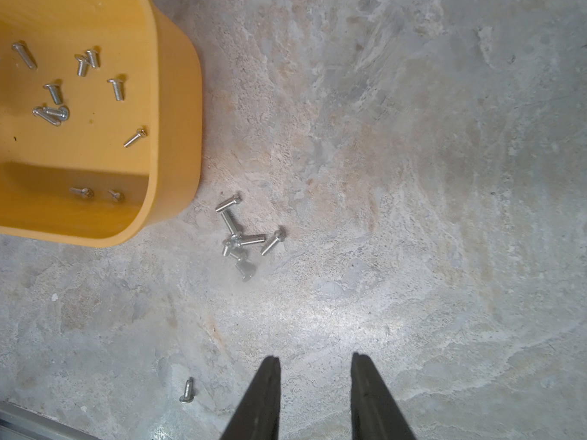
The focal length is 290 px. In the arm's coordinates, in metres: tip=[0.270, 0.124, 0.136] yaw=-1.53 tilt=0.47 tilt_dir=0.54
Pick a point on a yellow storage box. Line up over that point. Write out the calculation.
Yellow storage box: pixel (178, 107)
Going straight down, the gripper lands at: (358, 264)
Error right in the image ~ -0.117 m
Error up in the image ~ 0.105 m
Image right, in the arm's axes = (cos(yaw), sin(yaw)) = (cos(-1.53), sin(-1.53)) = (0.041, -0.999)
Image up, in the arm's axes = (-sin(yaw), cos(yaw)) = (0.999, 0.041)
Move = error right * image right + error up * image up = -0.117 * (0.041, -0.999) + 0.105 * (0.999, 0.041) = (0.100, 0.121) m
New position = tip + move = (0.270, 0.124) + (0.100, 0.121) = (0.370, 0.245) m
Distance to move = sqrt(0.100**2 + 0.121**2) = 0.157 m
Lined up before the move (within 0.02 m)? 0.157 >= 0.02, so no
